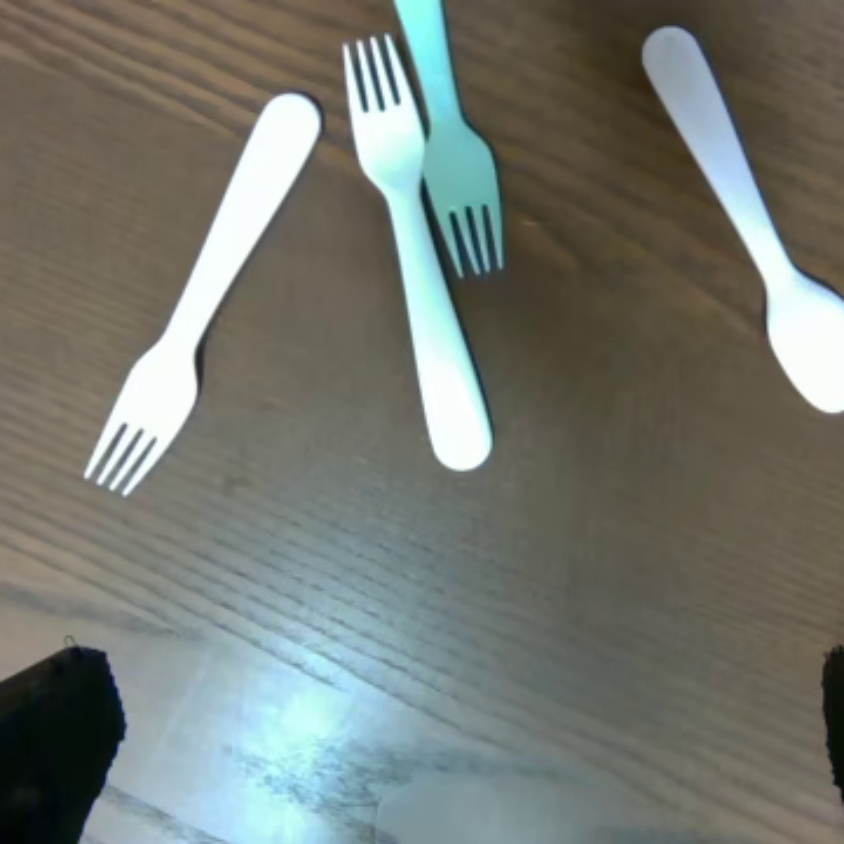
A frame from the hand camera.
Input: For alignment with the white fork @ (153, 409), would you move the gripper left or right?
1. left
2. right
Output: 1
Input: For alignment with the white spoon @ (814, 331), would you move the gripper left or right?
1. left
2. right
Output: 2
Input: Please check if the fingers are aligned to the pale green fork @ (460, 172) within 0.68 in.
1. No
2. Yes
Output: 1
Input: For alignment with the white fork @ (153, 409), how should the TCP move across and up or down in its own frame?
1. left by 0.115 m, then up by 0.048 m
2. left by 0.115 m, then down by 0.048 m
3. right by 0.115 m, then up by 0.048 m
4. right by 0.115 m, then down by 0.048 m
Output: 2
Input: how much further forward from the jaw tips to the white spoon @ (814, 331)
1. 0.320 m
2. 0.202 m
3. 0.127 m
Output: 2
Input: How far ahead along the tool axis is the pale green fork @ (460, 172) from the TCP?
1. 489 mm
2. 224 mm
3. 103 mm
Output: 2
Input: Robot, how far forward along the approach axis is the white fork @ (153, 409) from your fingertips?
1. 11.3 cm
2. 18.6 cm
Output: 2
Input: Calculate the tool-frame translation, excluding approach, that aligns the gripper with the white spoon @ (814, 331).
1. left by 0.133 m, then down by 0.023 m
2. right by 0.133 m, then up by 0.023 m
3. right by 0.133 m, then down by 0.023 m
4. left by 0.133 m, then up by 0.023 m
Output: 3
